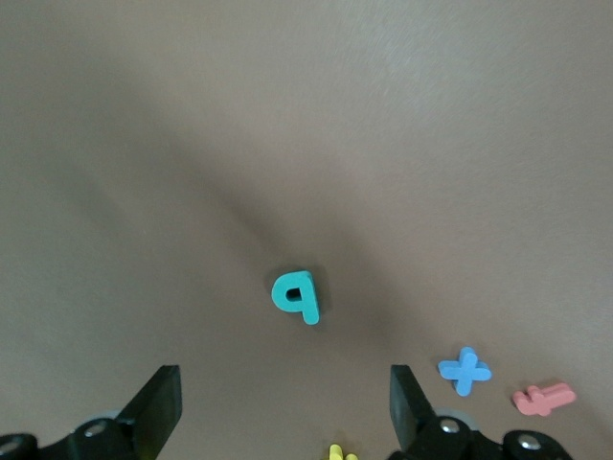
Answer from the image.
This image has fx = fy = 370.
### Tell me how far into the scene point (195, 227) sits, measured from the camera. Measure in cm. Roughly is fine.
approx. 22cm

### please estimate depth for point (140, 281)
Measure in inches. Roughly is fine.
approx. 9in

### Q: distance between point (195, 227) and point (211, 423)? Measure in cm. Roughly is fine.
approx. 14cm

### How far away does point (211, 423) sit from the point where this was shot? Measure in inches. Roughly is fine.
approx. 10in

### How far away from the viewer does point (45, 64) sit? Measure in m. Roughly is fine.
approx. 0.20m

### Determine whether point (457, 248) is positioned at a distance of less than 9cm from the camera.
no

